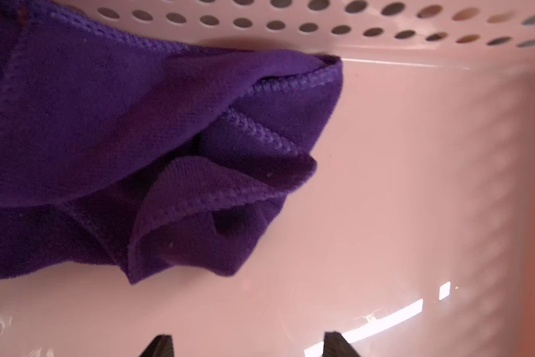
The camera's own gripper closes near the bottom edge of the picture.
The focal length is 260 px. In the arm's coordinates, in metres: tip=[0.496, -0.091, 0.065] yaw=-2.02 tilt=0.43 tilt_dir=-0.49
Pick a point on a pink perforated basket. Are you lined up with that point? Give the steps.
Pink perforated basket: at (456, 261)
Where the gripper would land: (247, 293)
Gap right in the picture ≈ 0.118 m
Gap up in the picture ≈ 0.015 m
Picture right, in the arm's axes = (cos(yaw), sin(yaw)) = (cos(-2.02), sin(-2.02)) = (-0.434, -0.901)
Picture up, in the arm's axes = (-sin(yaw), cos(yaw)) = (0.901, -0.434)
Move = gap right * picture right + gap up * picture up = 0.118 * (-0.434, -0.901) + 0.015 * (0.901, -0.434) = (-0.038, -0.113) m
New position = tip + move = (0.496, -0.091) + (-0.038, -0.113) = (0.458, -0.204) m
Length of the move = sqrt((-0.038)^2 + (-0.113)^2) = 0.119 m
Lined up (within 0.02 m)? 0.119 >= 0.02, so no
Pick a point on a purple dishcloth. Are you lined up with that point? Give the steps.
Purple dishcloth: at (109, 146)
Where the gripper would land: (247, 293)
Gap right in the picture ≈ -0.052 m
Gap up in the picture ≈ 0.069 m
Picture right, in the arm's axes = (cos(yaw), sin(yaw)) = (cos(-2.02), sin(-2.02)) = (-0.434, -0.901)
Picture up, in the arm's axes = (-sin(yaw), cos(yaw)) = (0.901, -0.434)
Move = gap right * picture right + gap up * picture up = -0.052 * (-0.434, -0.901) + 0.069 * (0.901, -0.434) = (0.085, 0.017) m
New position = tip + move = (0.496, -0.091) + (0.085, 0.017) = (0.581, -0.074) m
Length of the move = sqrt(0.085^2 + 0.017^2) = 0.087 m
Lined up (within 0.02 m)? 0.087 >= 0.02, so no
